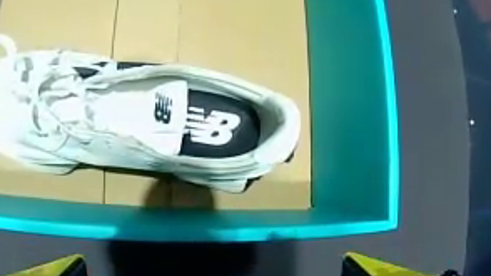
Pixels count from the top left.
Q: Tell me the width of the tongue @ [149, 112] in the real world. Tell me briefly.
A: The physical width of the tongue @ [149, 112] comes out to 4.2 centimeters.
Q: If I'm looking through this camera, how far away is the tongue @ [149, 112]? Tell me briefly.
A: The estimated depth of the tongue @ [149, 112] from the camera is 24.5 centimeters.
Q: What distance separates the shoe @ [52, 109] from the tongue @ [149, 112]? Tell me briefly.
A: The shoe @ [52, 109] and the tongue @ [149, 112] sit about 7.3 centimeters from each other.
